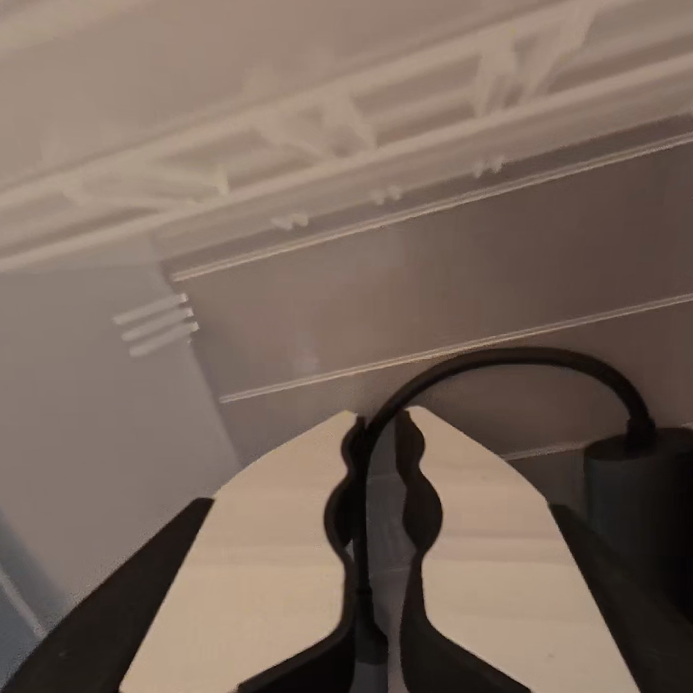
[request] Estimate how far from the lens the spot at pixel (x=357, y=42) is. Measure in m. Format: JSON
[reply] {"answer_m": 0.050}
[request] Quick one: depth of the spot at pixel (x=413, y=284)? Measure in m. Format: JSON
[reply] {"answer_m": 0.136}
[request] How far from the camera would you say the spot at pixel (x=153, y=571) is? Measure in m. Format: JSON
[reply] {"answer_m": 0.077}
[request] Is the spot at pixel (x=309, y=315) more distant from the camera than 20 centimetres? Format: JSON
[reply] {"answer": false}
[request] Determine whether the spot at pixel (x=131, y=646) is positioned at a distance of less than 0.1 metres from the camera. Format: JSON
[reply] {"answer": true}
